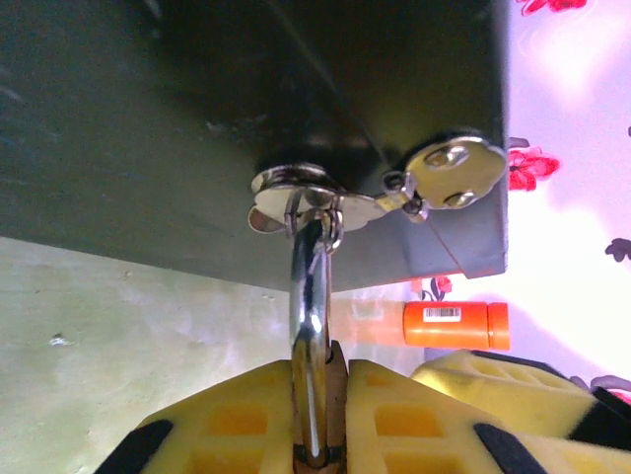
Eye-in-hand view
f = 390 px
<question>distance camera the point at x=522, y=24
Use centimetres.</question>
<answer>60.4 cm</answer>
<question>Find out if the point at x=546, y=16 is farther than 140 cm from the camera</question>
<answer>no</answer>
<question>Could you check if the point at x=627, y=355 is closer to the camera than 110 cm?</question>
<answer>yes</answer>
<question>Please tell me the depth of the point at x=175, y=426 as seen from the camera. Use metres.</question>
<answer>0.062 m</answer>
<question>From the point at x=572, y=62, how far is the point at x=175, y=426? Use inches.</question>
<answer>28.0 in</answer>
